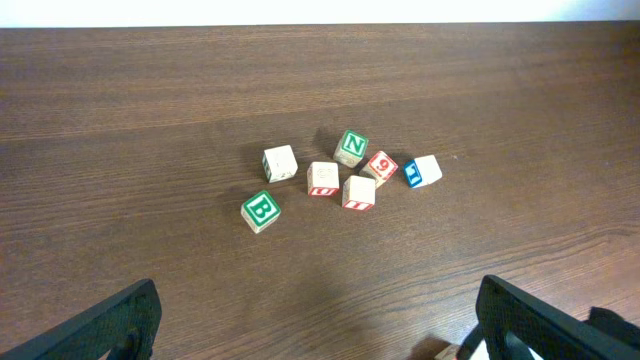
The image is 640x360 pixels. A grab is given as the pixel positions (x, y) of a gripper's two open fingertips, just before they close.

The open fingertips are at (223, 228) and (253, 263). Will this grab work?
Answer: No

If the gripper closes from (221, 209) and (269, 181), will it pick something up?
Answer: No

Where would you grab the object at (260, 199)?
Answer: [[239, 229], [278, 201]]

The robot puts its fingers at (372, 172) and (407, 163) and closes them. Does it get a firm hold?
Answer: No

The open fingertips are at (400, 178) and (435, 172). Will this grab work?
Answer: Yes

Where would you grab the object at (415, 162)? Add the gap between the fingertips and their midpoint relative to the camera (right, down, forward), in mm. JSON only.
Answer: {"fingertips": [[410, 150], [426, 202]], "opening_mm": 74, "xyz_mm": [129, -7, 430]}

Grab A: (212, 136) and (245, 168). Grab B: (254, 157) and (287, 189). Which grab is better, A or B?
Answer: B

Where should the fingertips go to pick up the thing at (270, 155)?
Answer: [[255, 173], [298, 164]]

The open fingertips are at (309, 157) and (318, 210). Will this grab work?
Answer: Yes

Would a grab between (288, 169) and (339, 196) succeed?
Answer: No

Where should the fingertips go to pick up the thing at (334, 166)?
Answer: [[308, 153], [329, 215]]

